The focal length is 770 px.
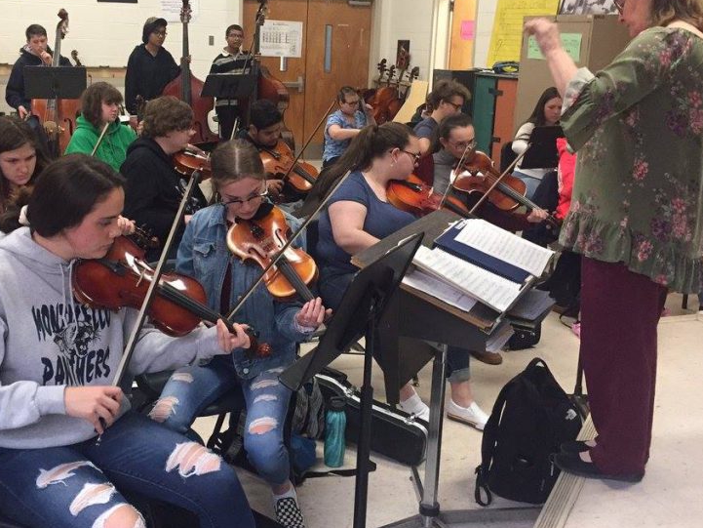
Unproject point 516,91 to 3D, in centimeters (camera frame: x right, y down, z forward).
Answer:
(119, -125, 562)

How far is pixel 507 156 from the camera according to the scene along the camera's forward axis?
15.4 feet

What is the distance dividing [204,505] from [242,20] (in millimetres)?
6508

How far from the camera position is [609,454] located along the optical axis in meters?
2.00

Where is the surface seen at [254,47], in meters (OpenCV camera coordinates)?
(-0.71, -1.59, 5.55)

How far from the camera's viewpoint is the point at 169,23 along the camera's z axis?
23.4ft

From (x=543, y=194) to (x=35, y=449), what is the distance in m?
2.89

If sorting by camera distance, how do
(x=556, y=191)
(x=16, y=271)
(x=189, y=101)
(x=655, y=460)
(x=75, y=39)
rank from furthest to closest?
(x=75, y=39), (x=189, y=101), (x=556, y=191), (x=655, y=460), (x=16, y=271)

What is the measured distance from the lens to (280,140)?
14.0 ft

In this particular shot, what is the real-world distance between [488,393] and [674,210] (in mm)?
1436

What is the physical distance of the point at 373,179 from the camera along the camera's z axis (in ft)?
8.92

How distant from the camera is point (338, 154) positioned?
188 inches

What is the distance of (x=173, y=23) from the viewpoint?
715cm

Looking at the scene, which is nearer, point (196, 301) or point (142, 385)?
point (196, 301)

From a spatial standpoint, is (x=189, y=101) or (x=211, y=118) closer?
(x=189, y=101)

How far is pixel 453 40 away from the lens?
721 cm

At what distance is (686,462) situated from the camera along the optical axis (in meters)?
2.16

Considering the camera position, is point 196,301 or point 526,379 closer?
point 196,301

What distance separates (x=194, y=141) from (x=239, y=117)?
0.65m

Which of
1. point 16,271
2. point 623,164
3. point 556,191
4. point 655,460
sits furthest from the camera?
point 556,191

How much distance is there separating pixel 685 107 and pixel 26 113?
4.39 metres

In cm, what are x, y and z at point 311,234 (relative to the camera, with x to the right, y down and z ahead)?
(-14, -11, 275)

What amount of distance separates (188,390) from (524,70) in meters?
4.12
